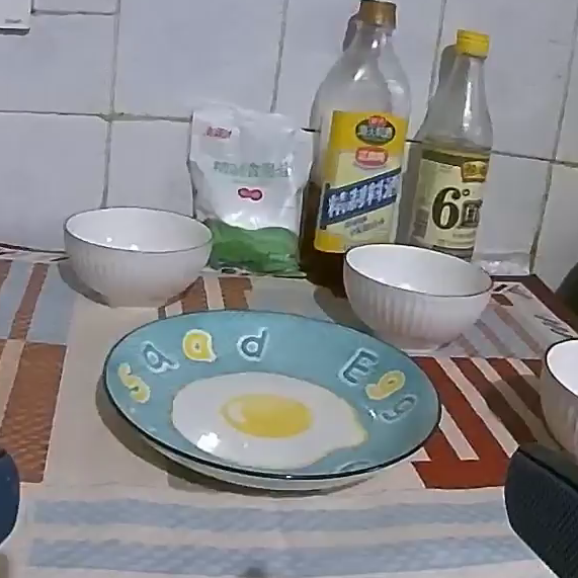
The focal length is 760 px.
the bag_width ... 3.9 in
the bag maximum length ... 5.8 in
